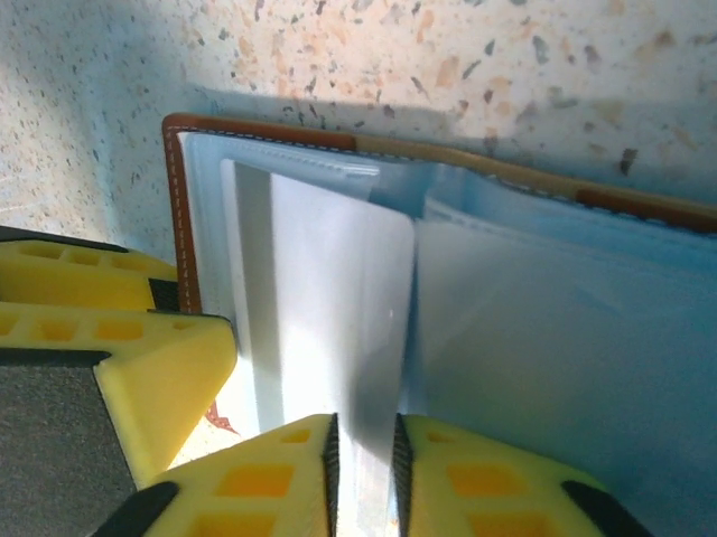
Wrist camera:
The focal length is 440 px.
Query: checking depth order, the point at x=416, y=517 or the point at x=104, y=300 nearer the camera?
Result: In the depth comparison of the point at x=416, y=517 and the point at x=104, y=300, the closer one is the point at x=416, y=517.
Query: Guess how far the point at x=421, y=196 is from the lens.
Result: The estimated depth of the point at x=421, y=196 from the camera is 7.2 centimeters.
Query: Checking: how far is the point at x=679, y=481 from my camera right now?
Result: In this image, the depth of the point at x=679, y=481 is roughly 6.0 centimeters.
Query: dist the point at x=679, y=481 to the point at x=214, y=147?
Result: The real-world distance between the point at x=679, y=481 and the point at x=214, y=147 is approximately 10.5 centimeters.
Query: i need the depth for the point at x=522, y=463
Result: The camera's distance to the point at x=522, y=463 comes out to 6.7 centimeters.
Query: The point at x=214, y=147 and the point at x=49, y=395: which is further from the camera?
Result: From the camera's viewpoint, the farther of the point at x=214, y=147 and the point at x=49, y=395 is the point at x=214, y=147.
